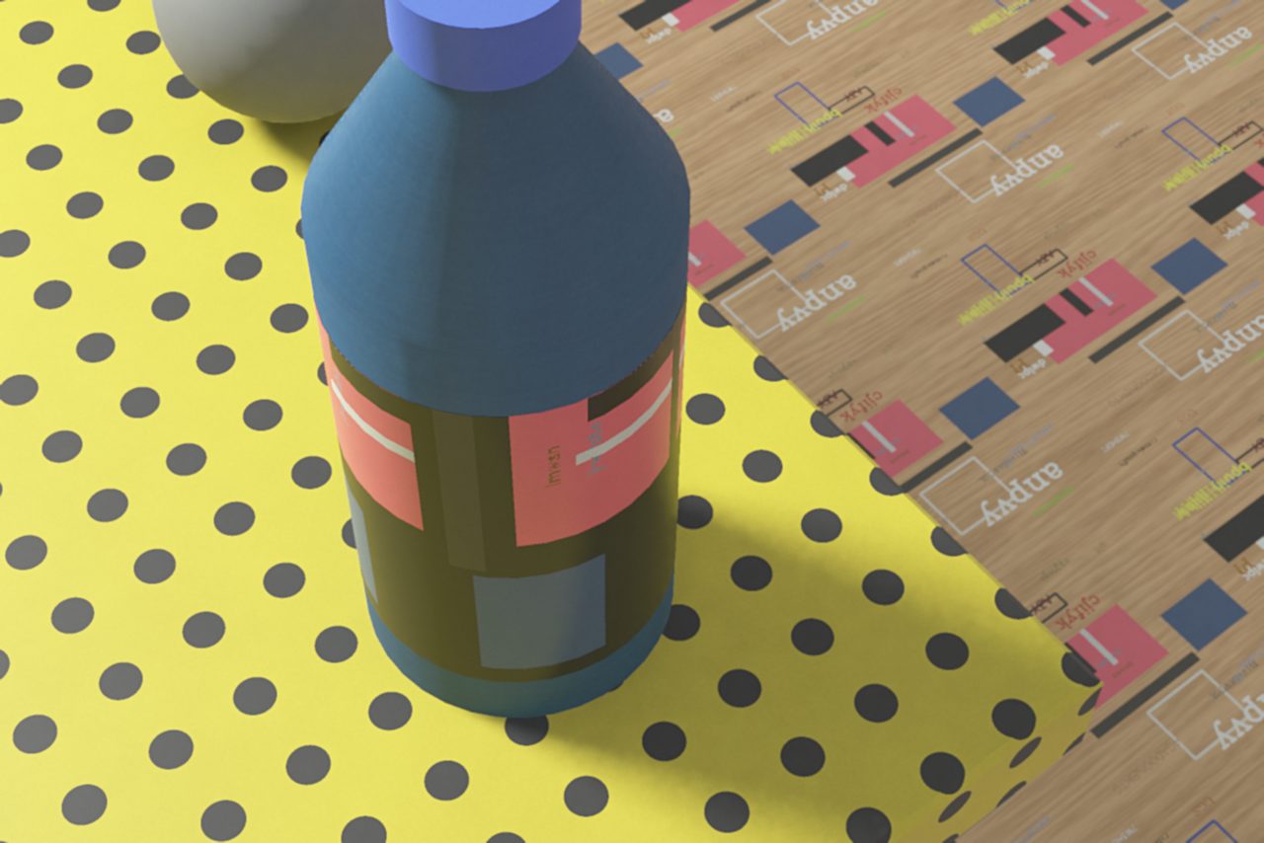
Relative to the bottle @ <505, 353>, how far back does the spot at <50, 399> sit?
=> by 5.8 inches
is the camera less than 7.6 inches away from the spot at <731, 763>
=> No
Say which is more distant from the camera: the spot at <674, 268> or the spot at <37, 269>.
=> The more distant is the spot at <37, 269>.
How far off is the spot at <489, 187> from whoever took this picture?
=> Close to 13.3 inches.
Guess how far the spot at <613, 605> is from the lens.
=> Approximately 16.7 inches.
How far back from the lens is the spot at <650, 625>?
=> The camera is 17.6 inches from the spot at <650, 625>.
How far do you reckon the spot at <731, 763> is from the bottle @ <505, 353>?
=> 5.1 inches or so.
how far away is the spot at <50, 399> from the spot at <37, 269>
=> About 1.6 inches, straight-line.
